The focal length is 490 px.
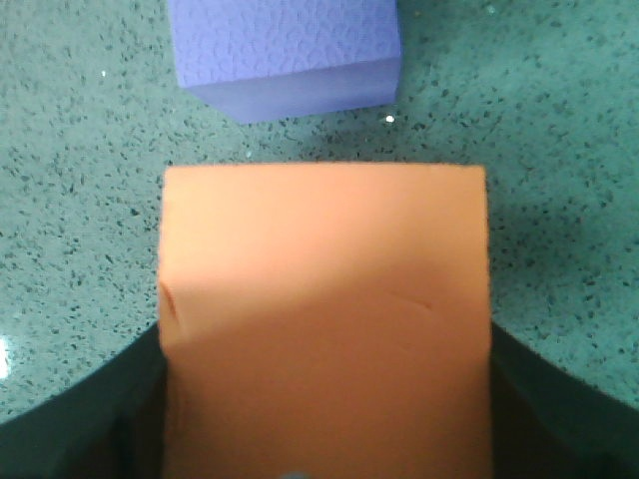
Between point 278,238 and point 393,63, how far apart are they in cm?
6.7

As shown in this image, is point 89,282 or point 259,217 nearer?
point 259,217

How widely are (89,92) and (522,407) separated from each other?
0.633 ft

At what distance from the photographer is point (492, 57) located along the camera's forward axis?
178 mm

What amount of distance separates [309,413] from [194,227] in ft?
0.13

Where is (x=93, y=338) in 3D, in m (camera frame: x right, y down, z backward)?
(-0.093, 0.050, -0.201)

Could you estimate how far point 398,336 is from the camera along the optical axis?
0.09 m

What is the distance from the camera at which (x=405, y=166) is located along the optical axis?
9.0cm

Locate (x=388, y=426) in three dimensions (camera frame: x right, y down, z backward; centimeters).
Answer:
(1.2, 3.7, -8.6)

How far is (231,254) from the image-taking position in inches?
3.49

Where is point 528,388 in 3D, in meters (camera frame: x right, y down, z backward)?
(0.032, 0.027, -0.077)

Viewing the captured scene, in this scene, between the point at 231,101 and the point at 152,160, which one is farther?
the point at 152,160

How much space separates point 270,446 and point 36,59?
0.623ft

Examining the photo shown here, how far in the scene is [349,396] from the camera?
0.09 m

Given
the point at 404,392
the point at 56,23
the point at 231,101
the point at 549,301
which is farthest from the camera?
the point at 56,23

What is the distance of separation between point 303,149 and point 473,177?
0.11 m

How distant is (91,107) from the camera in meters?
0.20

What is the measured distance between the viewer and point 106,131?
0.20m

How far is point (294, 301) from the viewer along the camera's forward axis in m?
0.09

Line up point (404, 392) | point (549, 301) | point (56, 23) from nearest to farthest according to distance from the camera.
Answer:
point (404, 392), point (549, 301), point (56, 23)

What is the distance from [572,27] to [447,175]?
0.12 meters

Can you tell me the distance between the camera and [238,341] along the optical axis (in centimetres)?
8.7
